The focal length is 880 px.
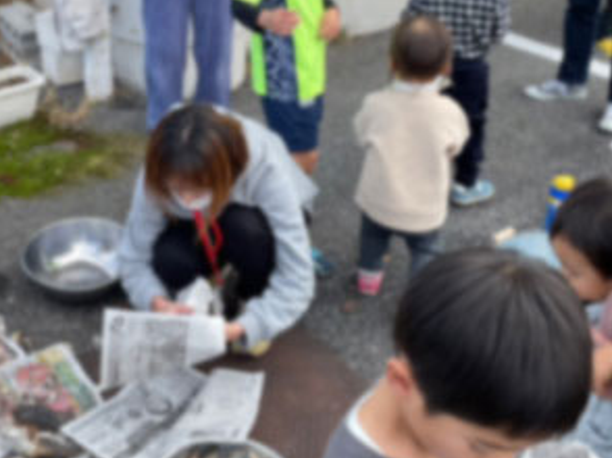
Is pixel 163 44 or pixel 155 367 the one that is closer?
pixel 155 367

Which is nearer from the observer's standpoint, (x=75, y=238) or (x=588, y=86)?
(x=75, y=238)

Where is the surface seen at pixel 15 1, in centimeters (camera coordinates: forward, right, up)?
(568, -195, 153)

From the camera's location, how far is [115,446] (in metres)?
2.65

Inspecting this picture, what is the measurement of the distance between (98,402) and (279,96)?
1402 mm

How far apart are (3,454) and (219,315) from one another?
810mm

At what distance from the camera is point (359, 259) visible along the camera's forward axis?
3.55m

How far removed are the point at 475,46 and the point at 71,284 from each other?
6.26 ft

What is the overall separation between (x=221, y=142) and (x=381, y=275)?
1.22 m

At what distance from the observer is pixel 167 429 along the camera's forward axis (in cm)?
273

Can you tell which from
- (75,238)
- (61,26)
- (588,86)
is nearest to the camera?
(75,238)

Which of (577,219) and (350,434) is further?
(577,219)

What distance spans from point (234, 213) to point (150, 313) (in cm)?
44

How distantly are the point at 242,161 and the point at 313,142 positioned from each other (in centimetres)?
100

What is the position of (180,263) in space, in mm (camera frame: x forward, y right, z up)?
(2934, -422, -114)

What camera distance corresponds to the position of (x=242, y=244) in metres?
2.92

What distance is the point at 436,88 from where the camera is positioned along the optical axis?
3.13 meters

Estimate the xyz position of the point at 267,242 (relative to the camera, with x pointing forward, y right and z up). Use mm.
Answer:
(2920, -129, -43)

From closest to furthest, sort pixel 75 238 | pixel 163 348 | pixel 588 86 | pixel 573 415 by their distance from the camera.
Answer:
pixel 573 415, pixel 163 348, pixel 75 238, pixel 588 86

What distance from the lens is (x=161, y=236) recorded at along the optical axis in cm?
295

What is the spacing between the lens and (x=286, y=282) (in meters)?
2.90

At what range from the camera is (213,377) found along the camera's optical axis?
293 cm

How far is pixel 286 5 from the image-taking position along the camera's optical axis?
11.1 ft
